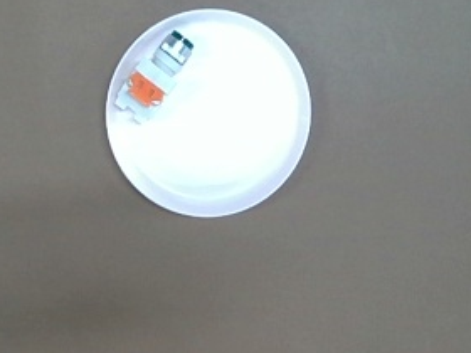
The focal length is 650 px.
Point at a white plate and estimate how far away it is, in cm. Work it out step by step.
Pixel: (219, 147)
Endpoints: (208, 10), (208, 216)
Span in pixels = 216 - 10 = 206 px
Real span: about 18.4 cm
Depth = focal length * real span / span in pixels = 650 * 18.4 / 206 = 58.1 cm
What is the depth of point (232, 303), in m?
0.64
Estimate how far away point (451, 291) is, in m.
0.63
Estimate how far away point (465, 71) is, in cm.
58.5
